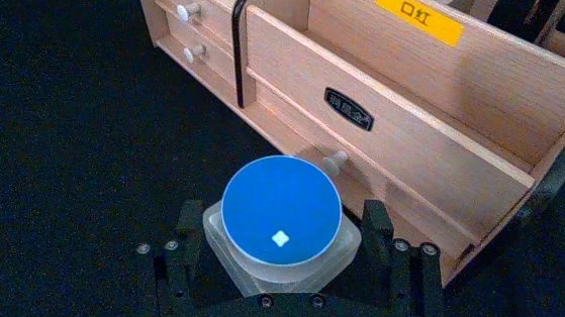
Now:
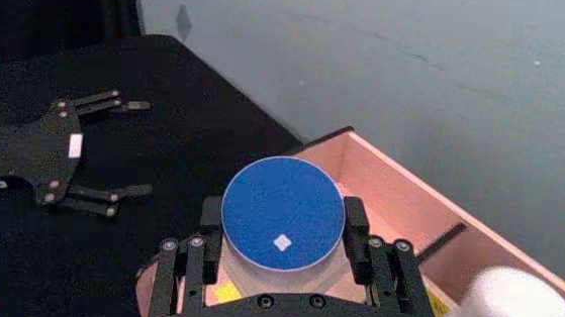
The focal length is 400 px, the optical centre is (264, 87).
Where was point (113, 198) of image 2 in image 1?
out of view
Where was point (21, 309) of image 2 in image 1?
[27, 38]
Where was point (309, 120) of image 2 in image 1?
out of view
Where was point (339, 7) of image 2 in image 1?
out of view
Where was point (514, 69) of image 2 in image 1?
out of view
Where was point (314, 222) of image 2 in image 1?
moved
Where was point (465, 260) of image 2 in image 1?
out of view
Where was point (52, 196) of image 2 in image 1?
out of view
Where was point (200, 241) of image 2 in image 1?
on the gripper
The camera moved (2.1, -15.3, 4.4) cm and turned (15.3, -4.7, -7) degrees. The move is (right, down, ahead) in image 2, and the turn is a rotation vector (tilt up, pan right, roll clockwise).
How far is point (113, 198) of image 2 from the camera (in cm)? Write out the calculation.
Same point in image 1: out of view, so can't triangulate
Depth by eye ≈ 28.2 cm
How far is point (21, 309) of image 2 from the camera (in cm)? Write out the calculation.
Same point in image 1: (27, 38)
Lens distortion: small
With the camera's turn undone = (27, 38) rotated by (-15.3, 4.7, 7) degrees = (71, 120)
Shift in y = 120 - 309 = -189 px
Pixels from centre = 120 - 87 = 33 px
Depth = (focal length × move down - pixels from centre × move ahead) / shift = (400 × (-15.3) - 33 × 4.4) / (-189) = (-6120 - 145.2) / (-189) = -6265.2 / (-189) = 33.1 cm
